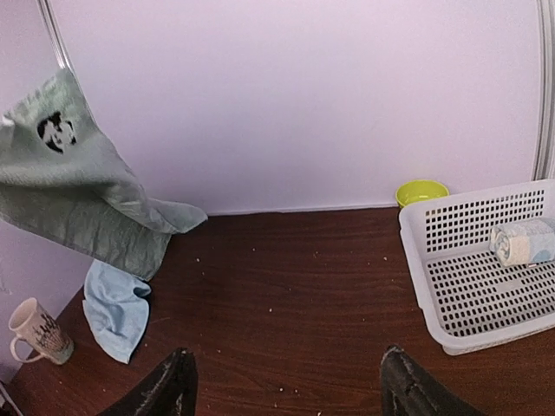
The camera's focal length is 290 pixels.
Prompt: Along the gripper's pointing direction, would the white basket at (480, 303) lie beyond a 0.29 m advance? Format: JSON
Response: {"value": false}

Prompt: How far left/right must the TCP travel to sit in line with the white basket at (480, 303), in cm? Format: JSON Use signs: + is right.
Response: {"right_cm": 29.9}

